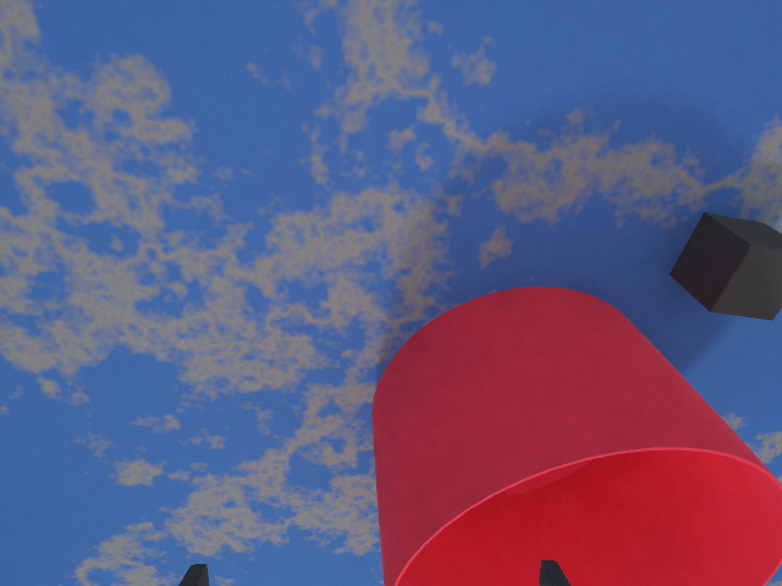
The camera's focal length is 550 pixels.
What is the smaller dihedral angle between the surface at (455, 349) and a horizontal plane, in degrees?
88°.
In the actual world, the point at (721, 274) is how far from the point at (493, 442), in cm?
18.5cm.
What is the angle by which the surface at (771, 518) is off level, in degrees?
89°.
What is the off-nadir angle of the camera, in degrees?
33°.
